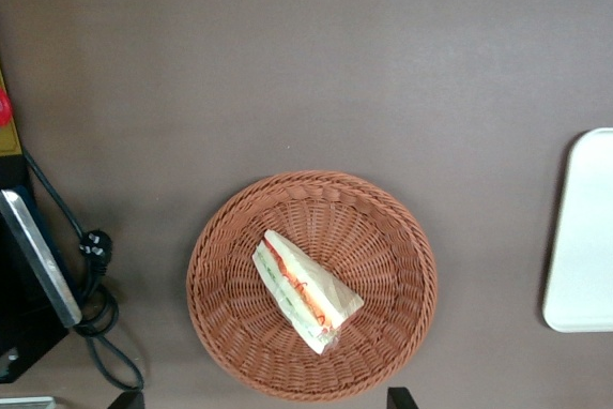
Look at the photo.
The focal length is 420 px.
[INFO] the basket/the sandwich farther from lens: the basket
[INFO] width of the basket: 29.2 cm
